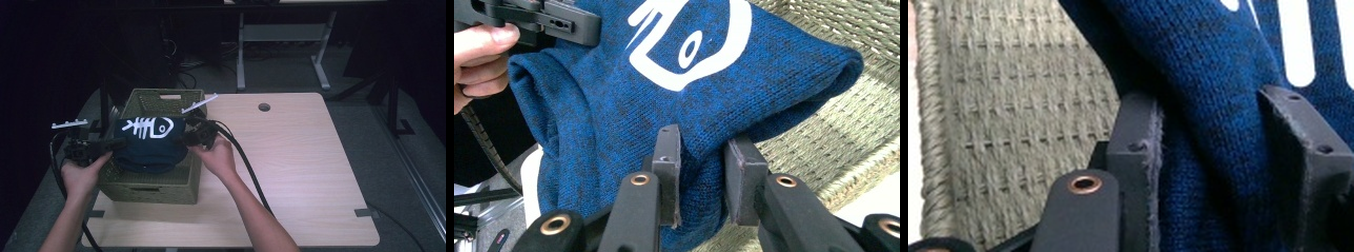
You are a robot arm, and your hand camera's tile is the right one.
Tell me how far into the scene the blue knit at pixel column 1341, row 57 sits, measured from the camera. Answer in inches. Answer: 5.0 inches
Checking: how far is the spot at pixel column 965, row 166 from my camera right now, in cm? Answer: 23.9 centimeters
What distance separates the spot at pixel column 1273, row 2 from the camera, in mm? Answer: 119 millimeters
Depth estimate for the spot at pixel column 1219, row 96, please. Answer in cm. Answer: 8.5 centimeters
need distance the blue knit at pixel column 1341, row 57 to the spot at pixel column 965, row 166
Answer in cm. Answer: 20.1 centimeters
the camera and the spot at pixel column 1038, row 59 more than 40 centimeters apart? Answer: No
